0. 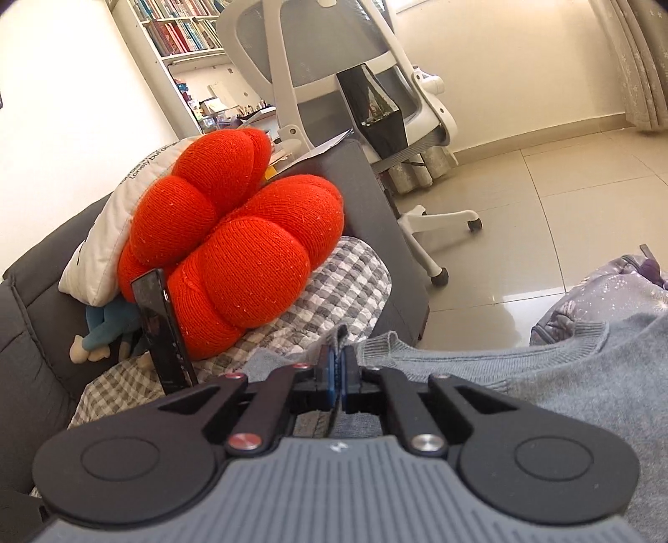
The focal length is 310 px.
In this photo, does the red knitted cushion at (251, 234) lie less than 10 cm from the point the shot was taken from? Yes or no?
No.
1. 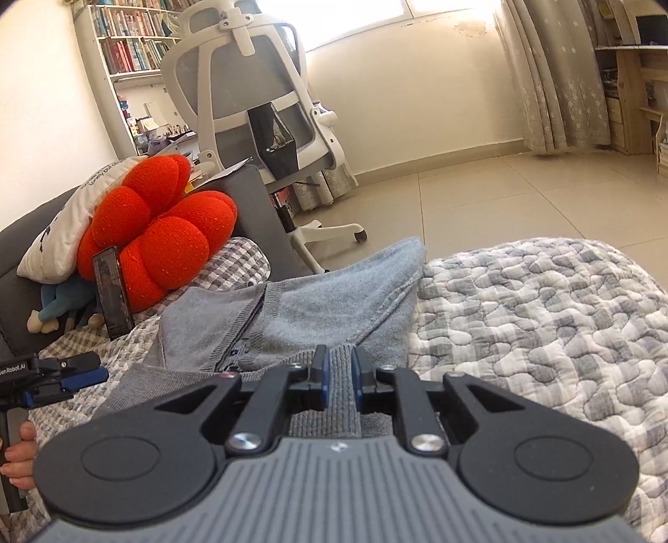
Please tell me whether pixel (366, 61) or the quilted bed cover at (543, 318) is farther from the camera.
Of the pair pixel (366, 61) and the quilted bed cover at (543, 318), the one farther out is pixel (366, 61).
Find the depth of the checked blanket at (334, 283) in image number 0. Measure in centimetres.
Measured from the camera, the checked blanket at (334, 283) in image number 0 is 45.5 cm away.
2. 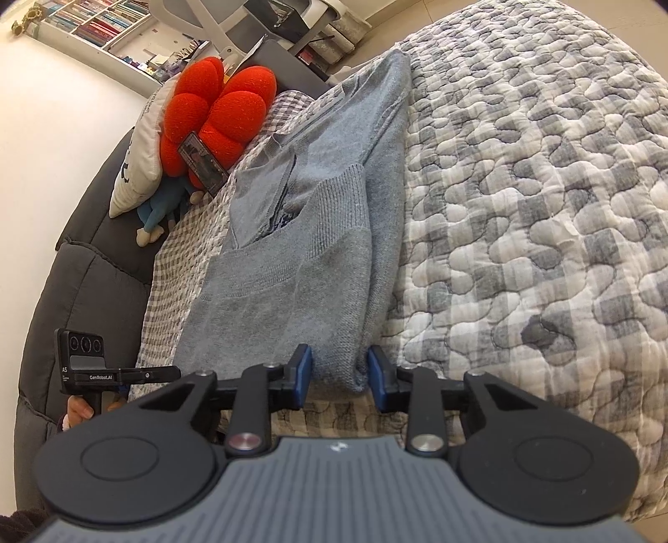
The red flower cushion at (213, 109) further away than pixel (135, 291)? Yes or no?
No.
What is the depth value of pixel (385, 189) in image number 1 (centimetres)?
The camera sees pixel (385, 189) in image number 1 at a depth of 186.8 cm.
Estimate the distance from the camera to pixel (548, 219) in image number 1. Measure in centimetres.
The distance from the camera to pixel (548, 219) in image number 1 is 98.1 cm.
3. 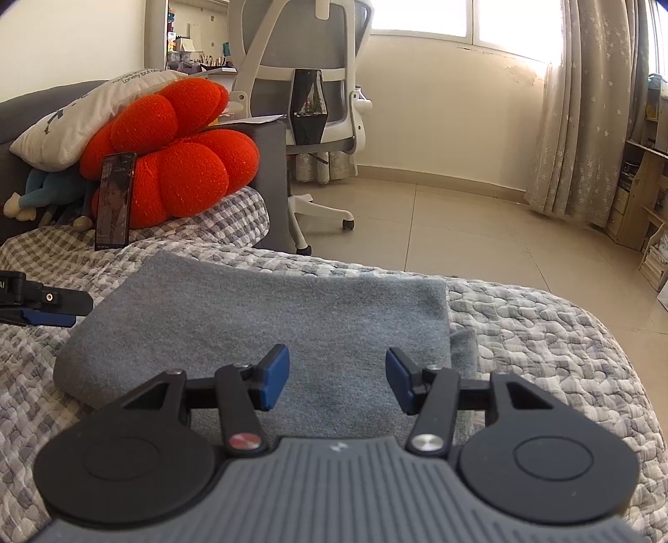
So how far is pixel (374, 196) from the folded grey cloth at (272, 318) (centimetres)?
The 3D distance between pixel (374, 196) and the folded grey cloth at (272, 318) comes to 164.5 cm.
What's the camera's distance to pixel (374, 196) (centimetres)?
Pixel (374, 196) appears at a camera distance of 178.3 cm.
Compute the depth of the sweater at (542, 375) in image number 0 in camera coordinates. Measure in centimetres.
The sweater at (542, 375) in image number 0 appears at a camera distance of 12.9 cm.
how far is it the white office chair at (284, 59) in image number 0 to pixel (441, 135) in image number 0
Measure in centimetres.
As the crow flies, the white office chair at (284, 59) in image number 0 to pixel (441, 135) in image number 0 is 48.6 cm.
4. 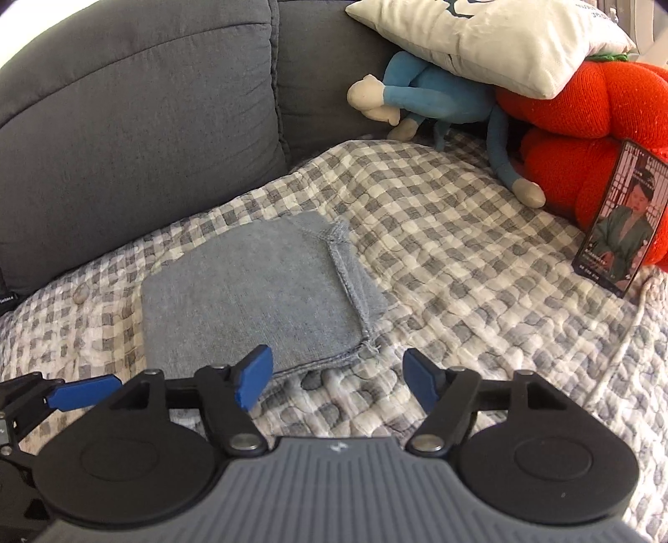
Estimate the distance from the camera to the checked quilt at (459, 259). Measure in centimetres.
Measured from the camera, the checked quilt at (459, 259) is 28.8 cm away.
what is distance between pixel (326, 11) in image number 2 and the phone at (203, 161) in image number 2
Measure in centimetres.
The distance separating pixel (326, 11) in image number 2 and the phone at (203, 161) in image number 2 is roughly 83.9 cm.
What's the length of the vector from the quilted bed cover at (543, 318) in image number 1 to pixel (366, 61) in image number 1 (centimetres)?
The distance separating the quilted bed cover at (543, 318) in image number 1 and pixel (366, 61) in image number 1 is roughly 205.6 cm.
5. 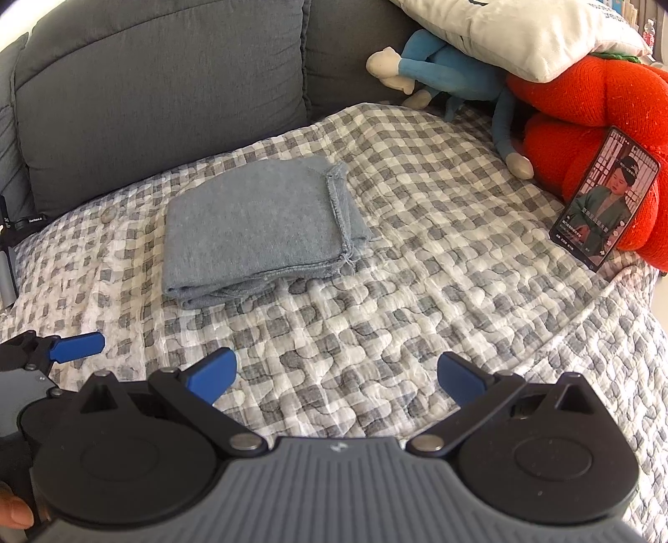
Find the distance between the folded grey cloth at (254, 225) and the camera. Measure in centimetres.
Looking through the camera, the folded grey cloth at (254, 225) is about 25.9 cm away.
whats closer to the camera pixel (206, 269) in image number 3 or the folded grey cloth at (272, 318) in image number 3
Of pixel (206, 269) in image number 3 and the folded grey cloth at (272, 318) in image number 3, the camera is closer to the folded grey cloth at (272, 318) in image number 3.
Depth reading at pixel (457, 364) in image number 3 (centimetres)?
Pixel (457, 364) in image number 3 sits 19.8 cm from the camera.
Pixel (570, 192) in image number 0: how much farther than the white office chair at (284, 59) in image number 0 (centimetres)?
The front-to-back separation from the white office chair at (284, 59) in image number 0 back to pixel (570, 192) in image number 0 is 31.3 cm.
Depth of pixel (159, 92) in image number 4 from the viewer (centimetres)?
The distance from the camera to pixel (159, 92) in image number 4 is 29.8 cm.
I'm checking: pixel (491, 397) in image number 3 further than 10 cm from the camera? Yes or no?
No.
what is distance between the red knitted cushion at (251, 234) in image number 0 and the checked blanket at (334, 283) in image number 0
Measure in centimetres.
The segment joining the red knitted cushion at (251, 234) in image number 0 and the checked blanket at (334, 283) in image number 0 has a length of 15.9 cm.
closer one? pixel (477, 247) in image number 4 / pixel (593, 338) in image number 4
From the camera's viewpoint, the closer of pixel (477, 247) in image number 4 and pixel (593, 338) in image number 4 is pixel (593, 338) in image number 4.
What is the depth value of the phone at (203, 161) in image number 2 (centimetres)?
The phone at (203, 161) in image number 2 sits 62.5 cm from the camera.
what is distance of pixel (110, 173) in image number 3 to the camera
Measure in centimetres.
The camera depth at pixel (110, 173) in image number 3 is 38.5 cm.
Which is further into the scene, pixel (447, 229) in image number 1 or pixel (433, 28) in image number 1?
Of pixel (447, 229) in image number 1 and pixel (433, 28) in image number 1, the one with the larger depth is pixel (433, 28) in image number 1.
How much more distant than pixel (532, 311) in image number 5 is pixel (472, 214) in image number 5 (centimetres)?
Subtracting the depth of pixel (532, 311) in image number 5 from that of pixel (472, 214) in image number 5 gives 8.6 cm.
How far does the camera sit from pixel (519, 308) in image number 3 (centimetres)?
The camera sees pixel (519, 308) in image number 3 at a depth of 27.8 cm.
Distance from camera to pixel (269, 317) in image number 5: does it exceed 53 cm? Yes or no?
No.
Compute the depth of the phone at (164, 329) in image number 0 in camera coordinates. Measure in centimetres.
The phone at (164, 329) in image number 0 lies at roughly 31.5 cm from the camera.
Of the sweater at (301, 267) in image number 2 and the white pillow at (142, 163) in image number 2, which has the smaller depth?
Out of the sweater at (301, 267) in image number 2 and the white pillow at (142, 163) in image number 2, closest to the camera is the sweater.
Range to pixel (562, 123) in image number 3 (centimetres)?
The camera depth at pixel (562, 123) in image number 3 is 132.1 cm.
